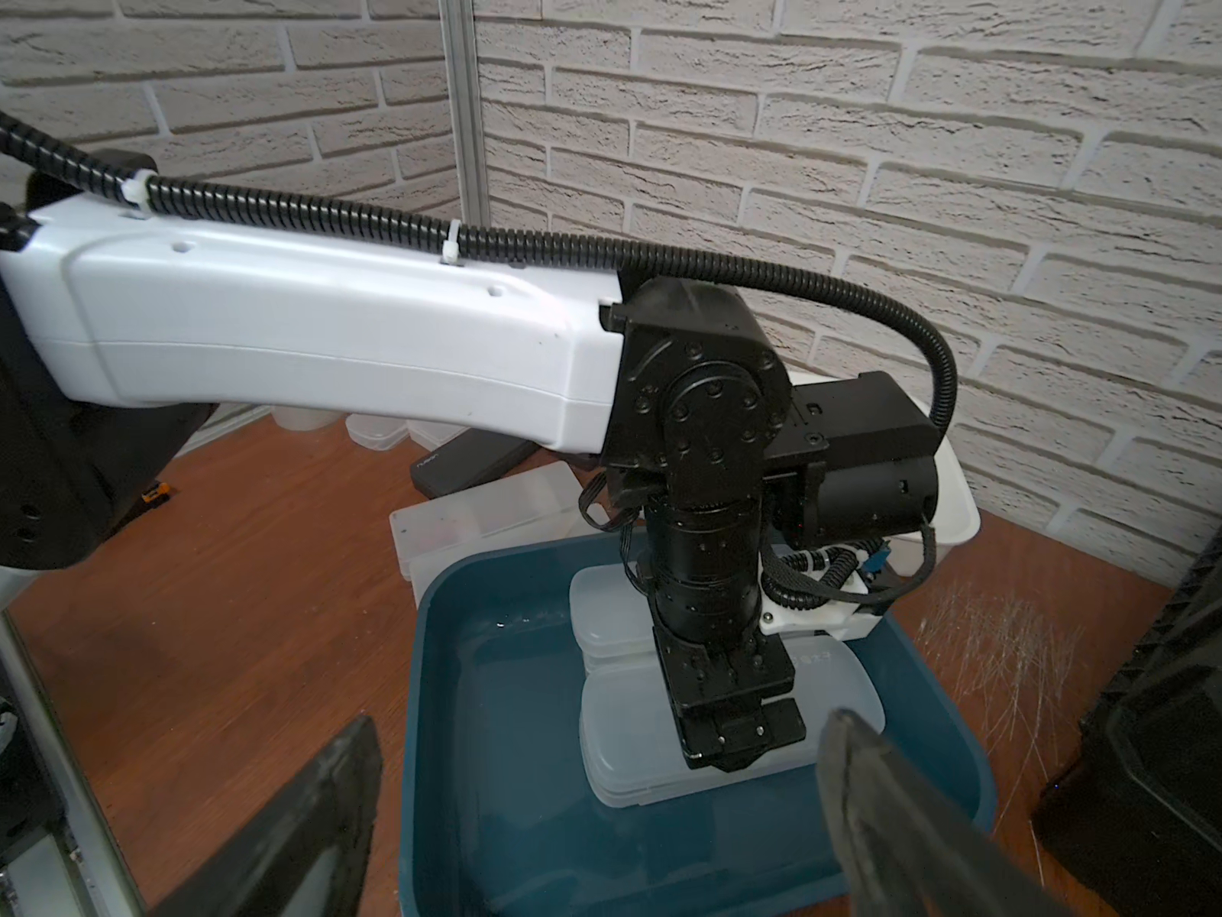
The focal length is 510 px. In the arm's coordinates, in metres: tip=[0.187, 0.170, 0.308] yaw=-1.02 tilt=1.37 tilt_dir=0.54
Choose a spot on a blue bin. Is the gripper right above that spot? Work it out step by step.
Blue bin: at (516, 845)
Where the gripper would land: below the picture
Offset right in the picture ≈ -0.044 m
Offset up in the picture ≈ 0.072 m
Picture right, in the arm's axes = (cos(yaw), sin(yaw)) = (cos(-1.02), sin(-1.02)) = (0.523, -0.852)
Picture up, in the arm's axes = (-sin(yaw), cos(yaw)) = (0.852, 0.523)
Move = offset right * picture right + offset up * picture up = -0.044 * (0.523, -0.852) + 0.072 * (0.852, 0.523) = (0.038, 0.075) m
New position = tip + move = (0.187, 0.170) + (0.038, 0.075) = (0.225, 0.245) m
Distance to move = sqrt(0.038^2 + 0.075^2) = 0.084 m
Lined up (within 0.02 m)? 0.084 >= 0.02, so no
